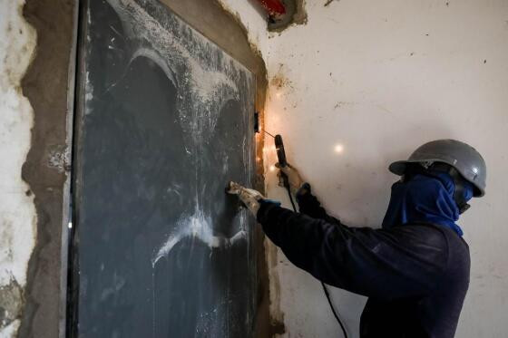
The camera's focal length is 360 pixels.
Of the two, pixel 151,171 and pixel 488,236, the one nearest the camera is pixel 151,171.
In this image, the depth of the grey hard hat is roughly 41 inches.
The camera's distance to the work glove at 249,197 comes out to 44 inches.
